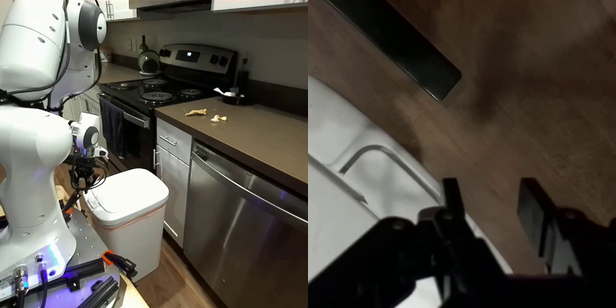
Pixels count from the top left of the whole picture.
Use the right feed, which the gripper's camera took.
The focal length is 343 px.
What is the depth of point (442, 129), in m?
0.844
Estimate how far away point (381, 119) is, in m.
0.815
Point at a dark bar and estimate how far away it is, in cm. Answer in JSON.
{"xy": [410, 51], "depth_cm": 73.5}
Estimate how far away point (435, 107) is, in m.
0.834
